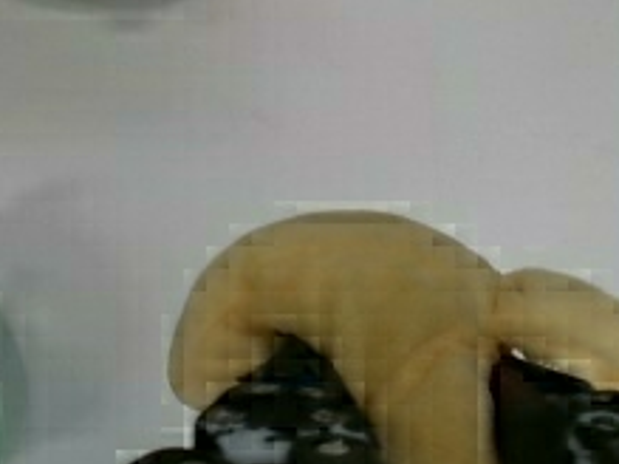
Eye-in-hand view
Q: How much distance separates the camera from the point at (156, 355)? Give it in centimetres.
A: 41.8 centimetres
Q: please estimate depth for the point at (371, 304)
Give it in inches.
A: 6.4 inches
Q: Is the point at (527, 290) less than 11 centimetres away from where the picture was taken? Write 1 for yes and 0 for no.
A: 0
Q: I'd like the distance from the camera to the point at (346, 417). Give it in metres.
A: 0.126 metres
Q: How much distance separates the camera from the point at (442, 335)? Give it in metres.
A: 0.158 metres
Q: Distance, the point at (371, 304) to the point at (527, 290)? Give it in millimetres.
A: 29 millimetres
